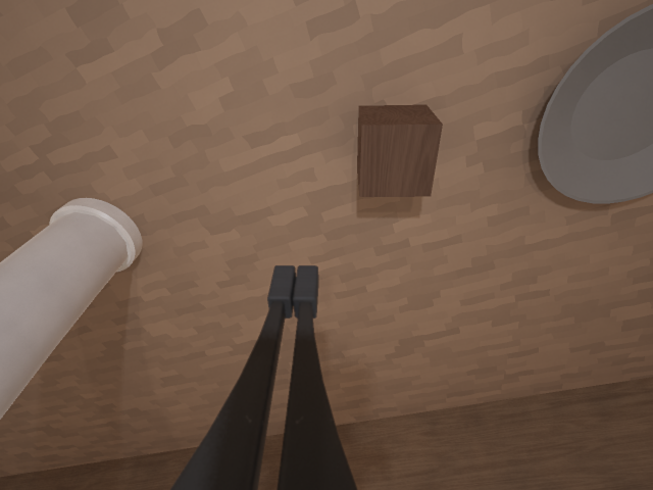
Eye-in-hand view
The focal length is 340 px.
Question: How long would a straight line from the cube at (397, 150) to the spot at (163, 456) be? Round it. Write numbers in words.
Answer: Eighty-two centimetres

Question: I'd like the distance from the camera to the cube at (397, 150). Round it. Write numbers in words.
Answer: Twenty-six centimetres

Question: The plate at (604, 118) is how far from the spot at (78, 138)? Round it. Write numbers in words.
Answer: Forty-eight centimetres

